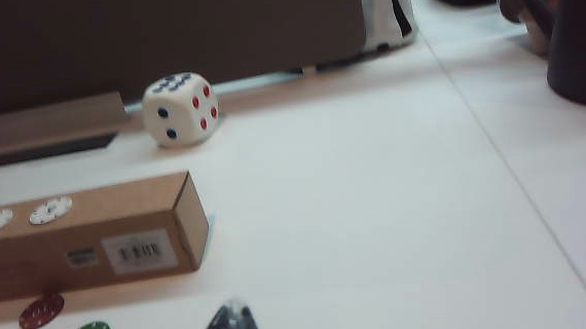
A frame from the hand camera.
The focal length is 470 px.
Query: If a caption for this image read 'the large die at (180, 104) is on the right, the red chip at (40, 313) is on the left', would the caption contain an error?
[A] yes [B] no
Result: [B]
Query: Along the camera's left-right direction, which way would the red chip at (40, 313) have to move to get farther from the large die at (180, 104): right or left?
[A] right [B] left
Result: [B]
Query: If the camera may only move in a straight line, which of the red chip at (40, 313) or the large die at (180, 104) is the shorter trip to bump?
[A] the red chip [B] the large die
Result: [A]
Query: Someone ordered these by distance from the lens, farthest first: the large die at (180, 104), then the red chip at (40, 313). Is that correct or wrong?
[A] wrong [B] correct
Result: [B]
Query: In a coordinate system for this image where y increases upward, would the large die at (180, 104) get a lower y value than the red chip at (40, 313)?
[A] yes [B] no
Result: [B]
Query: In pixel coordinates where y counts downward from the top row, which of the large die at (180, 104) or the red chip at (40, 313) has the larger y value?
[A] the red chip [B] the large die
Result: [A]
